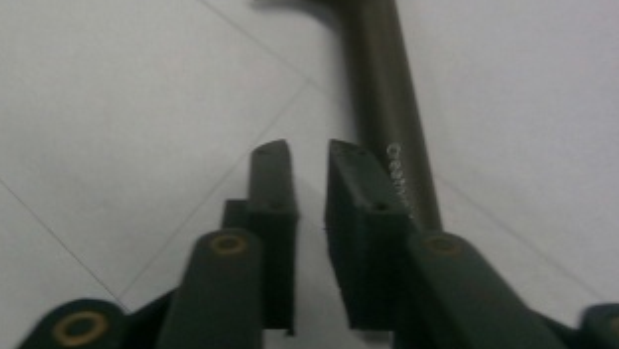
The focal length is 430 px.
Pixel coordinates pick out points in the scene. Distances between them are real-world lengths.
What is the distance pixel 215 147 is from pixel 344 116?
4.4cm

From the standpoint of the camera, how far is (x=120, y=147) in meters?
0.140

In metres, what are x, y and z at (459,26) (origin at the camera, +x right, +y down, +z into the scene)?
(0.050, -0.050, 0.148)

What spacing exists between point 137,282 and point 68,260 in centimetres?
2.5

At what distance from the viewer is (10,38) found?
146 millimetres

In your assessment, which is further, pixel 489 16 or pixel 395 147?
pixel 489 16

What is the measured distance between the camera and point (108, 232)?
0.443ft

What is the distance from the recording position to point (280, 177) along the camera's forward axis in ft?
0.288

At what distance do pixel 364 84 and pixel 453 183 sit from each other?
0.136ft

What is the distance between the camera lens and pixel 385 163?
0.113m

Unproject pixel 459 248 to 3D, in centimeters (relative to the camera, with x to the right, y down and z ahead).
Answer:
(2.4, 1.2, 7.4)

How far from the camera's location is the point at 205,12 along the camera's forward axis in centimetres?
14.8

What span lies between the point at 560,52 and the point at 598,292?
7.5 centimetres

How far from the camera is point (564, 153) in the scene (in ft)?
0.460

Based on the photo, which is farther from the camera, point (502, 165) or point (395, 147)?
point (502, 165)

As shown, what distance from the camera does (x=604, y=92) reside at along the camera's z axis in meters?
0.144

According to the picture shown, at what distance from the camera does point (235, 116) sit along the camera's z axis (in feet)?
0.466

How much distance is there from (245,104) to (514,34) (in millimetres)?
92

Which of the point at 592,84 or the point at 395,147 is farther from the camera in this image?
the point at 592,84

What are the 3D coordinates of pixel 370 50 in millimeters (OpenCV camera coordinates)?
(18, -39, 135)
